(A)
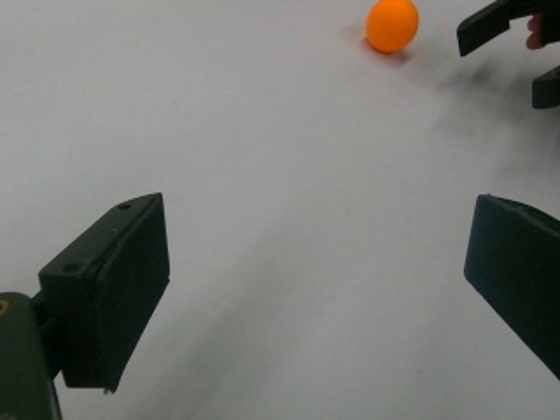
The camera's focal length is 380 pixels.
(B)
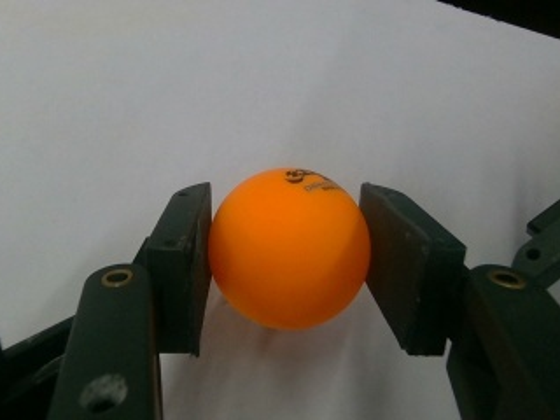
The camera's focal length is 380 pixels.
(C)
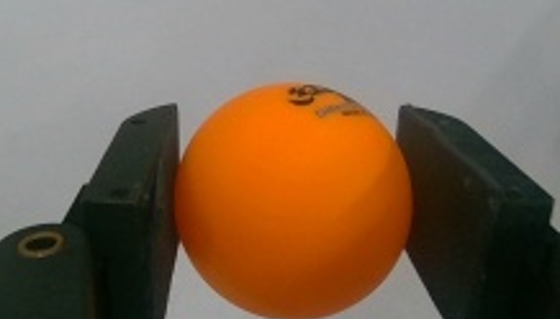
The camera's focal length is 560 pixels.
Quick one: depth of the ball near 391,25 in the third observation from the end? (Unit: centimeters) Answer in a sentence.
The range from the camera to the ball near 391,25 in the third observation from the end is 28.1cm.
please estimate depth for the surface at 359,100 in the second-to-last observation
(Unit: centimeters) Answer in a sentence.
The distance between the camera and the surface at 359,100 in the second-to-last observation comes out to 18.4cm.
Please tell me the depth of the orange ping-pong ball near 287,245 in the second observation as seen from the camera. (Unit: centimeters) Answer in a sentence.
Looking through the camera, the orange ping-pong ball near 287,245 in the second observation is about 8.0cm away.
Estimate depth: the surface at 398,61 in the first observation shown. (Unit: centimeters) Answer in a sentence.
From where the picture was taken, the surface at 398,61 in the first observation shown is about 30.3cm away.
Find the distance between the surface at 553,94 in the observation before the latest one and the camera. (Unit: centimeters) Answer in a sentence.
Judging by eye, the surface at 553,94 in the observation before the latest one is 21.8cm from the camera.
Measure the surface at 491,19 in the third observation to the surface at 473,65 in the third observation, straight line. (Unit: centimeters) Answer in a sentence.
The direct distance between the surface at 491,19 in the third observation and the surface at 473,65 in the third observation works out to 4.6cm.
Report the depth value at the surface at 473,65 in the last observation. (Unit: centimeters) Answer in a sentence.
The surface at 473,65 in the last observation is at a depth of 33.1cm.
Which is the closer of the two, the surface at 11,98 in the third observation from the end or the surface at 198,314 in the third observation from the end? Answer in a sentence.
Checking the surface at 11,98 in the third observation from the end against the surface at 198,314 in the third observation from the end, the one with less depth is the surface at 198,314 in the third observation from the end.
